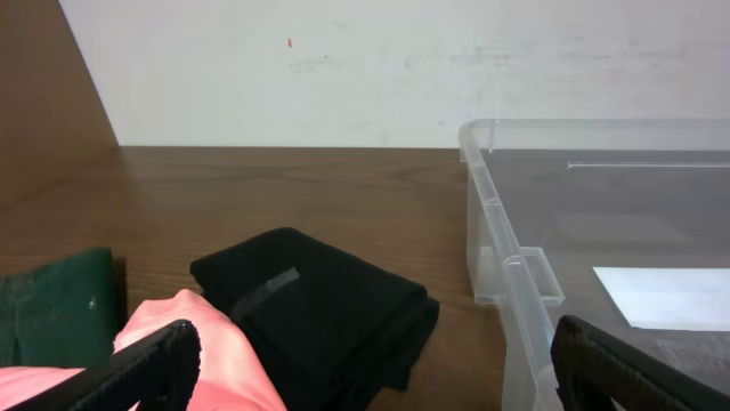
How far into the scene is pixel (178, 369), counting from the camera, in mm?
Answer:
87 mm
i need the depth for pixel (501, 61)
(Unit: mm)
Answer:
525 mm
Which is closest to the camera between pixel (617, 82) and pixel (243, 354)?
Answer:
Pixel (243, 354)
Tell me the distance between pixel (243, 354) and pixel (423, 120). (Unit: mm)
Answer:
462 mm
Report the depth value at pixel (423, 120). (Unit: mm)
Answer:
587 mm
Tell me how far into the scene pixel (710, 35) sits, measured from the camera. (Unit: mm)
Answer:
480 mm
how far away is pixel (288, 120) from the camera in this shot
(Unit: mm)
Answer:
617 mm
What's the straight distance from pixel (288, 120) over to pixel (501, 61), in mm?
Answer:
342 mm
